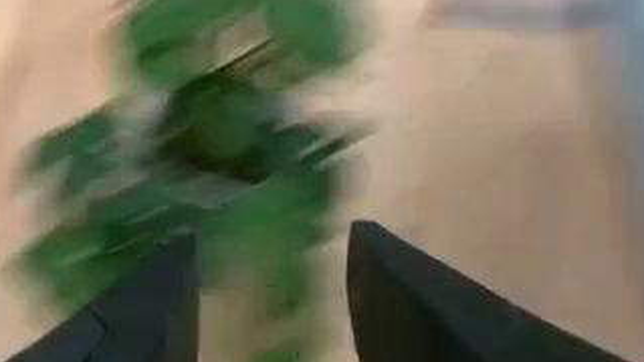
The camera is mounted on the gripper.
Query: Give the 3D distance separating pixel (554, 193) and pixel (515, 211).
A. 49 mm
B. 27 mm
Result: B
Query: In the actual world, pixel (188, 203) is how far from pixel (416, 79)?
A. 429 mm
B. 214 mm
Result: B
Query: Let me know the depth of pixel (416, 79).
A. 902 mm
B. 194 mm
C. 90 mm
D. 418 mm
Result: D
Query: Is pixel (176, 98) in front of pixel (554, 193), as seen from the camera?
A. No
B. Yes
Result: B
